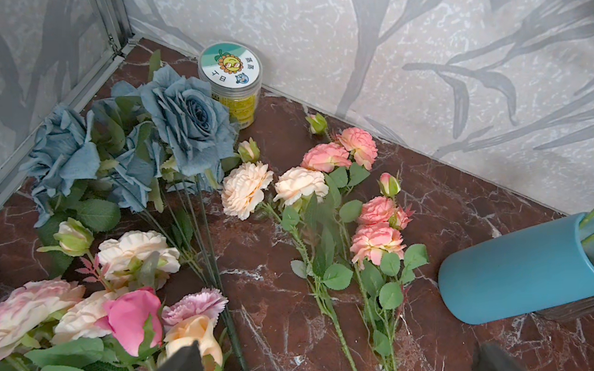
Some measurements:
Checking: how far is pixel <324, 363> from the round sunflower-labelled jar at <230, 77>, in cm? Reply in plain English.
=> distance from pixel <324, 363> to the round sunflower-labelled jar at <230, 77> is roughly 36.5 centimeters
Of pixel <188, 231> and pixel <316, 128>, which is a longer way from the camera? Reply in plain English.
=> Of pixel <188, 231> and pixel <316, 128>, the one farther from the camera is pixel <316, 128>.
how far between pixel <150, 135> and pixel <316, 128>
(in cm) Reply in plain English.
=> Between pixel <150, 135> and pixel <316, 128>, the distance is 24.2 centimeters.
